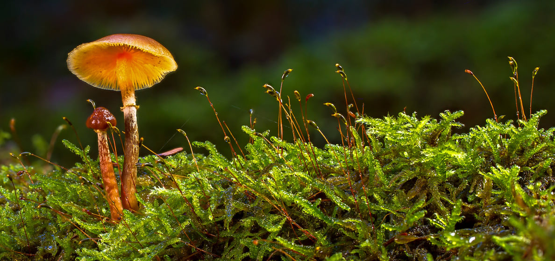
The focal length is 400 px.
At full length, the mushroom at pixel (124, 77) measures close to 1.8 inches.
The mushroom at pixel (124, 77) has a width of 1.1 inches.
The actual length of the mushroom stem at pixel (129, 134) is close to 1.6 inches.
The actual distance between the mushroom at pixel (124, 77) and the mushroom stem at pixel (129, 134) is close to 0.6 inches.
